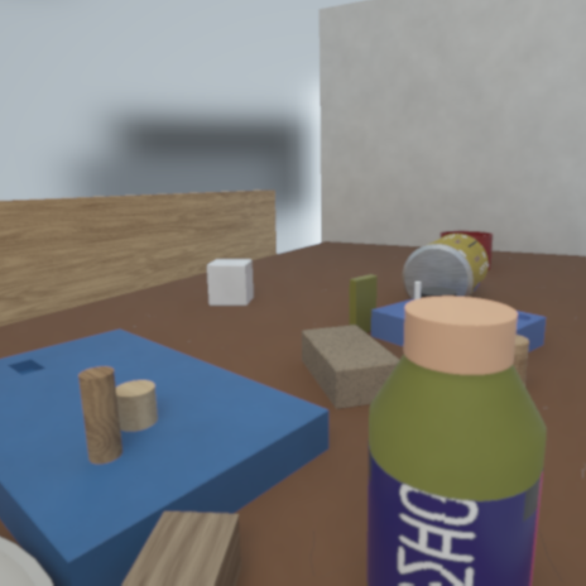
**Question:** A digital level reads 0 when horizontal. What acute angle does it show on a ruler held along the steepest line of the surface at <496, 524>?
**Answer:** 90 deg

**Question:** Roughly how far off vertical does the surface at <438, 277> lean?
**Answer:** 0 deg

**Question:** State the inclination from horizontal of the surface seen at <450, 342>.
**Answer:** 90 deg

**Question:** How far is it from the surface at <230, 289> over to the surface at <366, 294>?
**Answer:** 0.179 meters

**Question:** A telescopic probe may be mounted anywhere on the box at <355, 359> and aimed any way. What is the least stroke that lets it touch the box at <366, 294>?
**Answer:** 0.045 meters

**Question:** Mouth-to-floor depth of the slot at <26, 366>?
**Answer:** 0.007 meters

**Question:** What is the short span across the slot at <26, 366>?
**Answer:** 0.014 meters

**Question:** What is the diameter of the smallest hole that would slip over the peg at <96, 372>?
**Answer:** 0.014 meters

